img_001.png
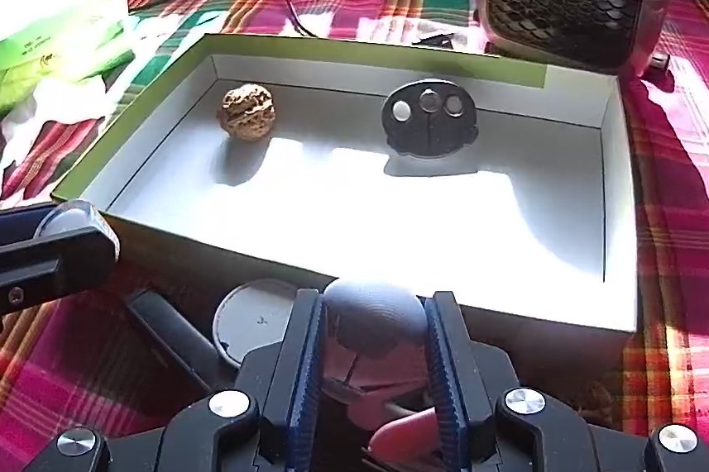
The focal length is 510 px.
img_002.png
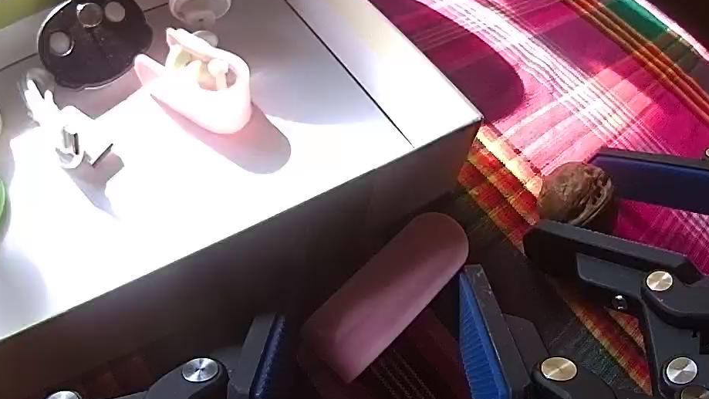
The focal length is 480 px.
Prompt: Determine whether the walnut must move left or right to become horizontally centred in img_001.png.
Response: right

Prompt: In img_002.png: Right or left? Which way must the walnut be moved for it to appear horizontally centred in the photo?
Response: left

